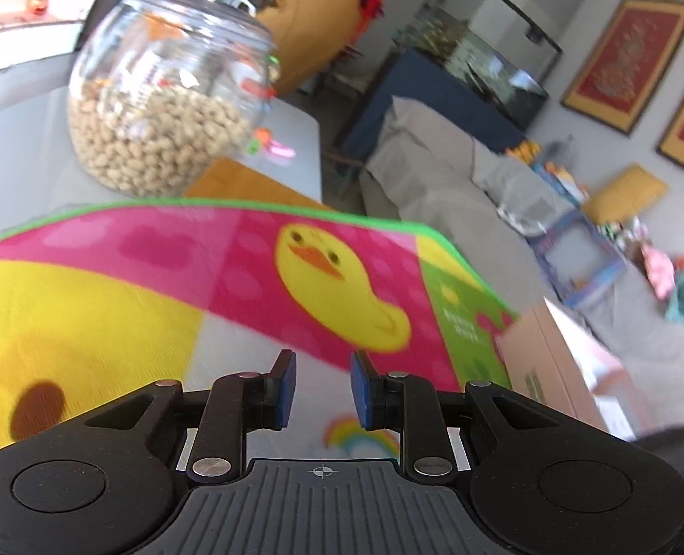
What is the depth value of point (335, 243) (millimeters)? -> It's roughly 321 mm from the lens.
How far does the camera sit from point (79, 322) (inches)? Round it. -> About 5 in.
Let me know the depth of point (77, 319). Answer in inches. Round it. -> 5 in.
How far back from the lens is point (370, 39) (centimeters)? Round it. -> Roughly 377 cm from the viewpoint.
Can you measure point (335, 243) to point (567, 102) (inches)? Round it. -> The distance is about 92 in.
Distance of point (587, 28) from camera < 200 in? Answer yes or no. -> yes
